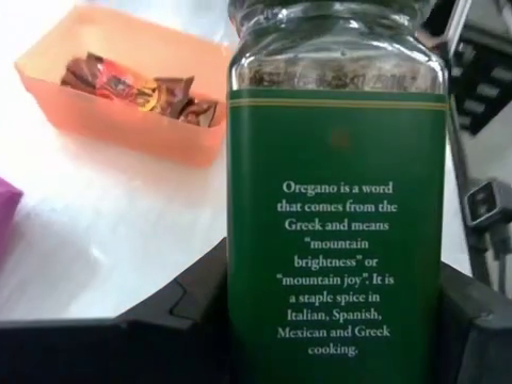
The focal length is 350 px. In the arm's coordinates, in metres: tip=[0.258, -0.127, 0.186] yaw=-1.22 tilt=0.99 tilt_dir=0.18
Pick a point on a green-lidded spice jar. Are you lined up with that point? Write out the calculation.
Green-lidded spice jar: at (338, 78)
Where the gripper would land if lowered vertically: (314, 255)
Error right in the image ≈ -0.015 m (measured in the arm's xy plane; from this camera angle, the point appears right of the landing spot)
Error up in the image ≈ 0.005 m
Image right, in the arm's axes = (cos(yaw), sin(yaw)) = (cos(-1.22), sin(-1.22)) = (0.344, -0.939)
Image up, in the arm's axes = (-sin(yaw), cos(yaw)) = (0.939, 0.344)
Move = error right * image right + error up * image up = -0.015 * (0.344, -0.939) + 0.005 * (0.939, 0.344) = (0.000, 0.016) m
Target = tip + move = (0.258, -0.127) + (0.000, 0.016) = (0.258, -0.111) m
Length of the move = sqrt(0.000^2 + 0.016^2) = 0.016 m
Lined up (within 0.02 m)? 0.016 < 0.02, so yes
